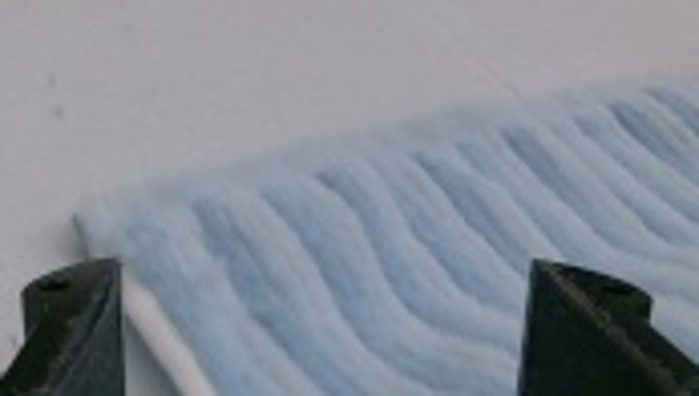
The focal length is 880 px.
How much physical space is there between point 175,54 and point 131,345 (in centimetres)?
10.3

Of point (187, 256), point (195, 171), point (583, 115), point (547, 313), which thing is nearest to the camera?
point (547, 313)

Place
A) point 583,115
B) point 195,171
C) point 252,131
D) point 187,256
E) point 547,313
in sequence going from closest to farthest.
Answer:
point 547,313 < point 187,256 < point 195,171 < point 252,131 < point 583,115

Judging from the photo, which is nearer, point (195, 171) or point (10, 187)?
point (10, 187)

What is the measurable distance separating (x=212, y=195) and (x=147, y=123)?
3.3 cm

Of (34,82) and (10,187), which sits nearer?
(10,187)

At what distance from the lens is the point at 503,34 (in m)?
0.324

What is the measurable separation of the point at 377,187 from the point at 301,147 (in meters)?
0.024

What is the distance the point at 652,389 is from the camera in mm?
80

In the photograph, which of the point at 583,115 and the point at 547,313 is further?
the point at 583,115

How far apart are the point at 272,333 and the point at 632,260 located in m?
0.107

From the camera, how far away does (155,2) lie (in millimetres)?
256

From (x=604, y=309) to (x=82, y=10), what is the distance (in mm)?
189

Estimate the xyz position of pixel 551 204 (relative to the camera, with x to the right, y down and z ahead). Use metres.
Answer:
(0.052, 0.002, 0.242)

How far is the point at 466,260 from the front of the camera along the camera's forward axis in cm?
21.1

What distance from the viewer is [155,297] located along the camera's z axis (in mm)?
168

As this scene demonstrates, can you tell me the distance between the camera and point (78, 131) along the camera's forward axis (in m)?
0.202

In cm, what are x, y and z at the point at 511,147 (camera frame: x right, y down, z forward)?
(4.4, -1.3, 25.5)

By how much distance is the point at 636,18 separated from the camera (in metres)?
0.379

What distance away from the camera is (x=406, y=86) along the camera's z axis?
273 mm

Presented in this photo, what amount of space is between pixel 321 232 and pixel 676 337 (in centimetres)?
8.8

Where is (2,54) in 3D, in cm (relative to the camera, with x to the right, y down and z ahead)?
(-8.6, -3.6, 21.3)

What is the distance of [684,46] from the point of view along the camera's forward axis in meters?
0.375
